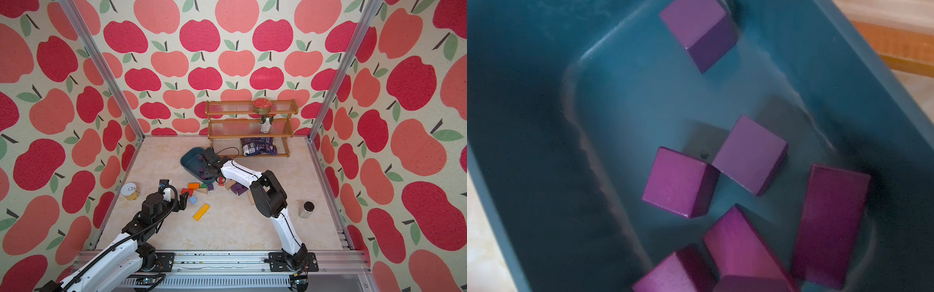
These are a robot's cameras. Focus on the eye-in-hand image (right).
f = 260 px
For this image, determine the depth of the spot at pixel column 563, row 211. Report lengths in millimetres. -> 149
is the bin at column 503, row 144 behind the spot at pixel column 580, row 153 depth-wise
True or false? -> false
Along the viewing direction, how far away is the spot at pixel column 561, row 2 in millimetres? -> 183
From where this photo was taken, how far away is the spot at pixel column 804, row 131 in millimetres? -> 154
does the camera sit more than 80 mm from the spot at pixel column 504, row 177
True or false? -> true
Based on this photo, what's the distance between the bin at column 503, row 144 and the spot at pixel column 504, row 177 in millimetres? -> 20
